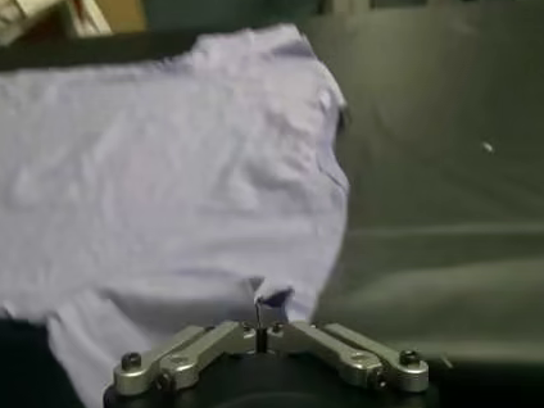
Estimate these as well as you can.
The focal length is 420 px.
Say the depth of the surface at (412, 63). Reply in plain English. The depth is 20.0 in.
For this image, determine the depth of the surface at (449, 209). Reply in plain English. It's about 13.0 in away.
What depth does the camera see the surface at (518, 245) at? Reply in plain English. It's 11.8 in away.
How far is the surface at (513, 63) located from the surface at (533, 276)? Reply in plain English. Just about 11.8 in.
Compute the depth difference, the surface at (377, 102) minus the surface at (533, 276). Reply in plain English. by 6.9 in
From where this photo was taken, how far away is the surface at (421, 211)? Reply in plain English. Around 13.0 in.
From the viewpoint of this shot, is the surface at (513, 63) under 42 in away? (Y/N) Y
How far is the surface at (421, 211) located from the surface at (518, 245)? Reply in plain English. Somewhere around 2.6 in.
